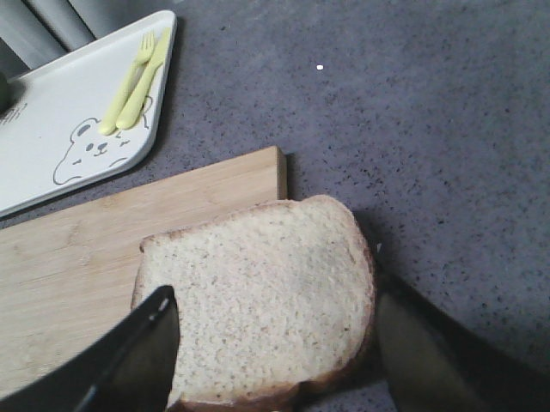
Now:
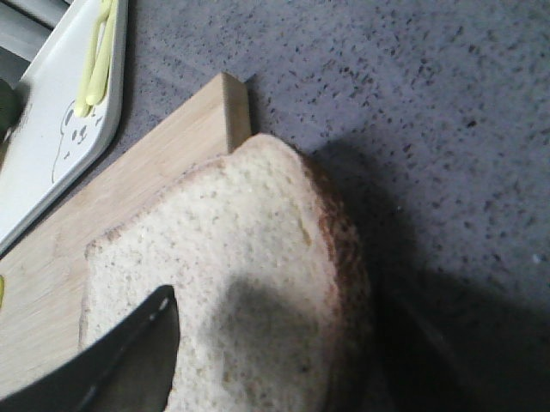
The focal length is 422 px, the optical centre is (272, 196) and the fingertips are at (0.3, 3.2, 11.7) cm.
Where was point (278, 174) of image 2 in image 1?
[334, 220]
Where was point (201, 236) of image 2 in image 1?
[269, 247]
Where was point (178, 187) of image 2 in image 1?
[249, 213]
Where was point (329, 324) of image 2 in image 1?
[367, 305]
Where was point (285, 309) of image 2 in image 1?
[335, 296]
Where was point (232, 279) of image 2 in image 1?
[294, 276]
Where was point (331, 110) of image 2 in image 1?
[351, 192]
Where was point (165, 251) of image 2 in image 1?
[234, 252]
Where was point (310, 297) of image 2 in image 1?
[354, 291]
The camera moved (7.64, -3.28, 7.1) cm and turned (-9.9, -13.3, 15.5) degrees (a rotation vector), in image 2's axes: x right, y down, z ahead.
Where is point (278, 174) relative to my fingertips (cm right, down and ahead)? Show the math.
Match in image 1: (334, 220)
Lens distortion: small
Corrected for the turn = (334, 220) rotated by (9.9, 13.3, -15.5) degrees = (434, 114)
Shift in x = 434 - 278 = 156 px
Pixels from centre = 434 - 272 = 162 px
Depth = (focal length * move right - pixels from centre * move ahead) / shift = (422 * 7.64 - 162 * 7.1) / 156 = (3224.08 - 1150.2) / 156 = 2073.88 / 156 = 13.3 cm
Right of the camera = (x - centre x) * depth / focal length = (278 - 272) * 13.3 / 422 = 0.2 cm
Down from the camera = (y - centre y) * depth / focal length = (174 - 196) * 13.3 / 422 = -0.7 cm
Offset = (right, down, depth) - fingertips = (0.2, -0.7, 13.3) - (0.3, 3.2, 11.7) = (-0.1, -3.9, 1.6) cm
If I closed now, would that point be between the fingertips? no
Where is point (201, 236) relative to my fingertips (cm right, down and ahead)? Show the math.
Match in image 1: (269, 247)
Lens distortion: small
Corrected for the turn = (269, 247) rotated by (9.9, 13.3, -15.5) degrees = (372, 160)
Shift in x = 372 - 201 = 171 px
Pixels from centre = 372 - 272 = 100 px
Depth = (focal length * move right - pixels from centre * move ahead) / shift = (422 * 7.64 - 100 * 7.1) / 171 = (3224.08 - 710) / 171 = 2514.08 / 171 = 14.7 cm
Right of the camera = (x - centre x) * depth / focal length = (201 - 272) * 14.7 / 422 = -2.5 cm
Down from the camera = (y - centre y) * depth / focal length = (236 - 196) * 14.7 / 422 = 1.4 cm
Offset = (right, down, depth) - fingertips = (-2.5, 1.4, 14.7) - (0.3, 3.2, 11.7) = (-2.8, -1.8, 3.0) cm
If I closed now, would that point be between the fingertips? no
